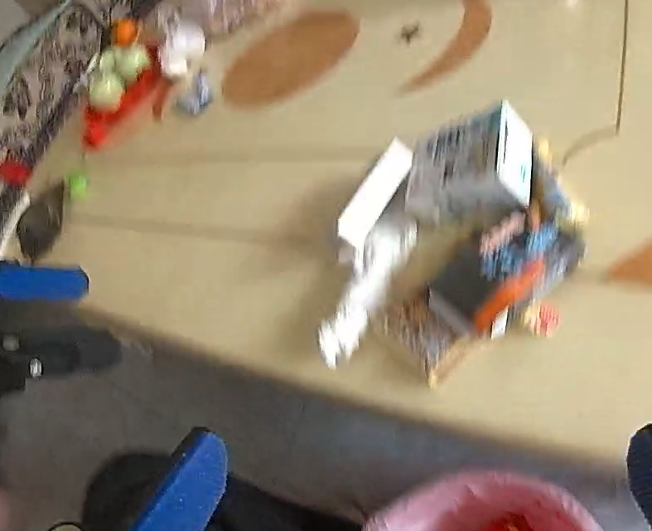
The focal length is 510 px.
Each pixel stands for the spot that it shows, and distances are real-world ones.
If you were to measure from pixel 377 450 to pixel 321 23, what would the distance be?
66.7cm

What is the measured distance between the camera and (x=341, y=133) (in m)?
0.51

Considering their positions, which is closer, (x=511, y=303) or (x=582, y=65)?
(x=511, y=303)

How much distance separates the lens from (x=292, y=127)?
0.55m

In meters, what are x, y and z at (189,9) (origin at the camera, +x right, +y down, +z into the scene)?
(-0.254, -0.438, 0.786)

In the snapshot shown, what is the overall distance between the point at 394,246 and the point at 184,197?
308 millimetres

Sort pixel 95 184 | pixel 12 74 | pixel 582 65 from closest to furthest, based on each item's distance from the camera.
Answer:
pixel 582 65 → pixel 95 184 → pixel 12 74

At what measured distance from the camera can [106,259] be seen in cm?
61.6

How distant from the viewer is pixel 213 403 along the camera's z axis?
1.03m

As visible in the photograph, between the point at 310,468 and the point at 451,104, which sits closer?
the point at 451,104

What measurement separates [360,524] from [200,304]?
421mm

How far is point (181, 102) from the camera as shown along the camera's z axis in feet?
2.34

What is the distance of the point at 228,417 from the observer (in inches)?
39.17

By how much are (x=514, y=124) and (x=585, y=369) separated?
0.589 ft

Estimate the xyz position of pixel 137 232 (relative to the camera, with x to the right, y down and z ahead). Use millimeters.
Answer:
(-235, -41, 604)

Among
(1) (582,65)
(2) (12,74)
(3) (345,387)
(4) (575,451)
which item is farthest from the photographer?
(2) (12,74)

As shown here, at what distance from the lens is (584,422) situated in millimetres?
270

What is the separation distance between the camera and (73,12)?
5.465ft

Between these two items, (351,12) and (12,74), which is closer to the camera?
(351,12)

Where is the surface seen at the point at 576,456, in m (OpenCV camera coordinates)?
(0.149, 0.117, 0.267)

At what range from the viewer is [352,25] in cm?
61.6

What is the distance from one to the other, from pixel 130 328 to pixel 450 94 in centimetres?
41.4

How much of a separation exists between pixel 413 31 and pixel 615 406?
464 mm
